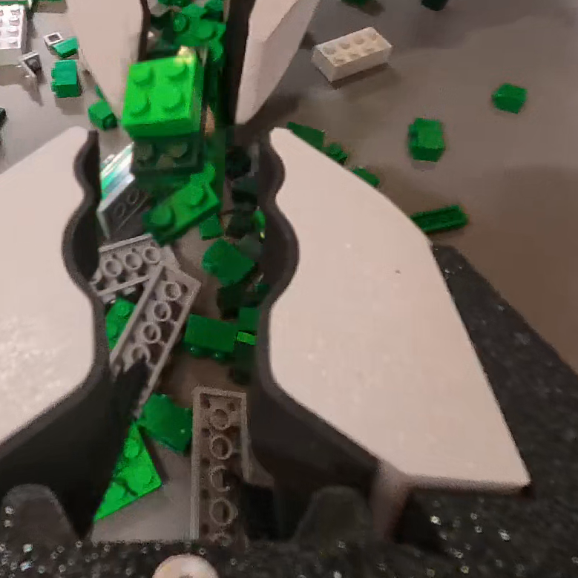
The distance from the camera to the surface at <575, 504> is 0.071 m.
The distance from the camera to the surface at <396, 225> is 0.103 m.
The distance from the camera to the surface at <69, 278> is 0.084 m.
